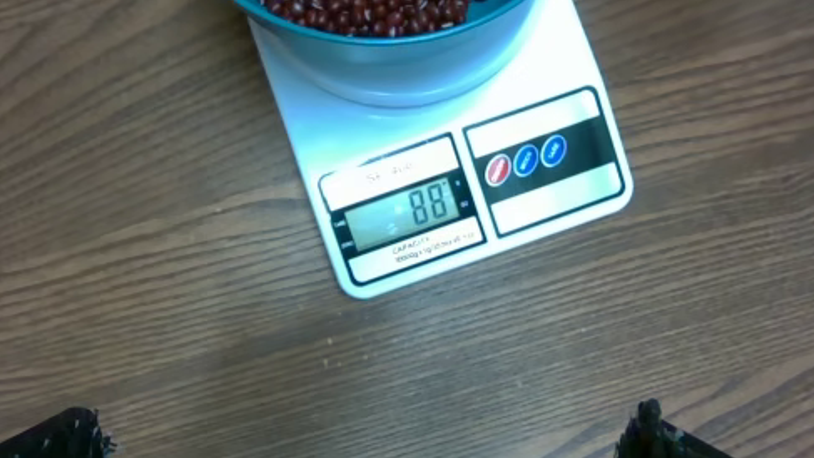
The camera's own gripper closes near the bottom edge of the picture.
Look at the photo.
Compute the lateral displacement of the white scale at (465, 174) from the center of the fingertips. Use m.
right: 0.046 meters

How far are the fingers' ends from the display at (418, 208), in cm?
17.6 centimeters

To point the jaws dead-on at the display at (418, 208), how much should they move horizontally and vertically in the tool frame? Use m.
right: 0.024 meters / down: 0.025 meters

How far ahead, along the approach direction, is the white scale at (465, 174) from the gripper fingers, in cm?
17.9 centimeters

